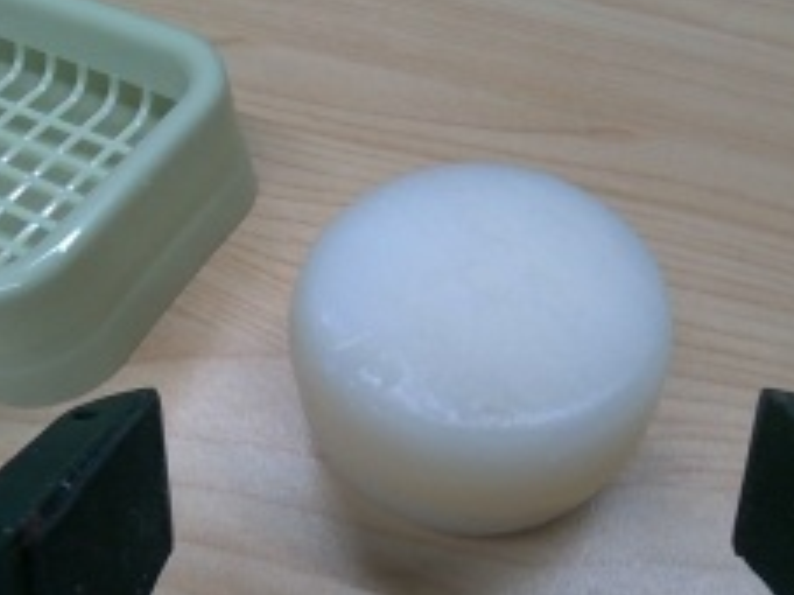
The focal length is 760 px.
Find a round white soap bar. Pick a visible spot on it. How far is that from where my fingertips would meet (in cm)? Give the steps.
Where the fingertips would meet: pixel (450, 464), depth ≈ 11.2 cm
Round white soap bar: pixel (480, 337), depth ≈ 11.9 cm
Ahead = object depth - fingertip depth = 11.9 - 11.2 = 0.7 cm
Right of the fingertips ≈ 0.5 cm
Down from the fingertips ≈ -1.9 cm
Straight-line distance = √(ahead² + right² + down²) = √(0.7² + 0.5² + (-1.9)²) = 2.1 cm
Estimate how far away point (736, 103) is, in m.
0.205
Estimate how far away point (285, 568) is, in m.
0.140
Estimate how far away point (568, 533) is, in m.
0.143
